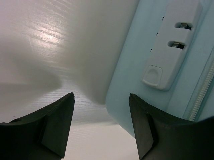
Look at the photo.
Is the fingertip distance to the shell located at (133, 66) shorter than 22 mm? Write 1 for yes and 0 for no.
0
